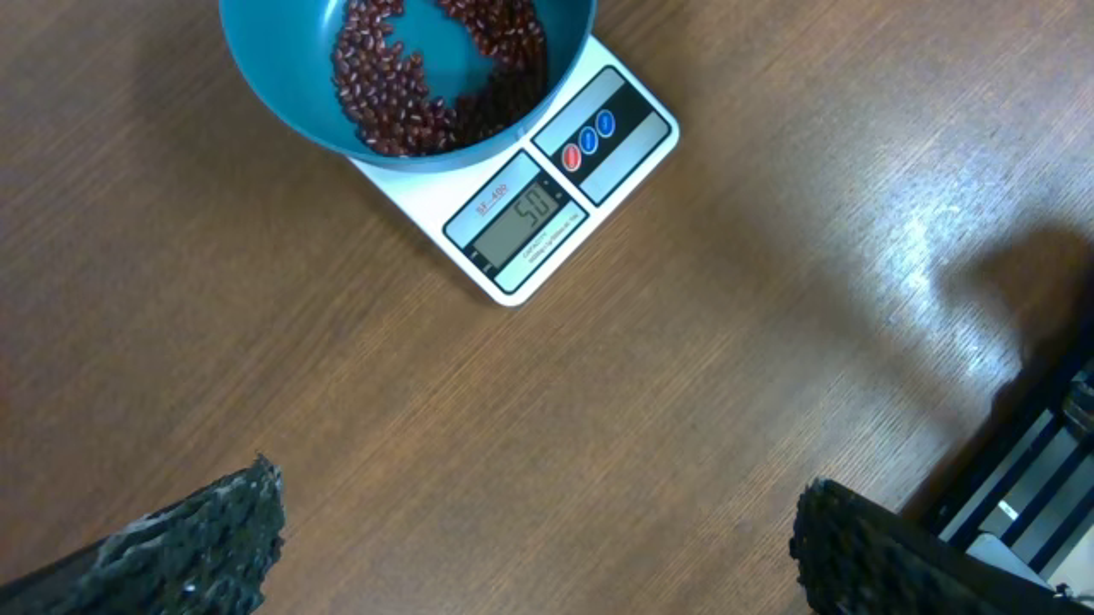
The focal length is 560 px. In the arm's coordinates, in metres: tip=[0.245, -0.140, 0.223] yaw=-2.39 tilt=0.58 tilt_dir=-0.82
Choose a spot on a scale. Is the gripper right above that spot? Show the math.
Scale: at (510, 210)
Going straight down, the gripper lands at: (546, 416)
Error right in the picture: about -0.022 m
Error up in the picture: about 0.117 m
Picture right, in the arm's axes = (cos(yaw), sin(yaw)) = (cos(-2.39), sin(-2.39)) = (-0.731, -0.683)
Picture up, in the arm's axes = (-sin(yaw), cos(yaw)) = (0.683, -0.731)
Move = error right * picture right + error up * picture up = -0.022 * (-0.731, -0.683) + 0.117 * (0.683, -0.731) = (0.096, -0.071) m
New position = tip + move = (0.245, -0.140) + (0.096, -0.071) = (0.341, -0.211) m
Length of the move = sqrt(0.096^2 + (-0.071)^2) = 0.119 m
Lined up (within 0.02 m)? 0.119 >= 0.02, so no
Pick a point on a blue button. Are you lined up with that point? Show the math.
Blue button: at (605, 120)
Going straight down, the gripper lands at: (546, 416)
Error right in the picture: about 0.033 m
Error up in the picture: about 0.173 m
Picture right, in the arm's axes = (cos(yaw), sin(yaw)) = (cos(-2.39), sin(-2.39)) = (-0.731, -0.683)
Picture up, in the arm's axes = (-sin(yaw), cos(yaw)) = (0.683, -0.731)
Move = error right * picture right + error up * picture up = 0.033 * (-0.731, -0.683) + 0.173 * (0.683, -0.731) = (0.094, -0.149) m
New position = tip + move = (0.245, -0.140) + (0.094, -0.149) = (0.339, -0.289) m
Length of the move = sqrt(0.094^2 + (-0.149)^2) = 0.176 m
Lined up (within 0.02 m)? 0.176 >= 0.02, so no
